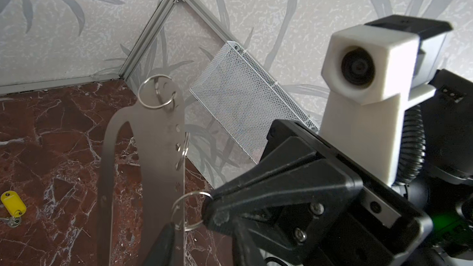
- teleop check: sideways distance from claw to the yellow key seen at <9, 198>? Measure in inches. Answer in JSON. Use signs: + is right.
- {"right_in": -13.0}
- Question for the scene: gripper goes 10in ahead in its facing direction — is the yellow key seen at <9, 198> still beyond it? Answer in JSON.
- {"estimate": false}
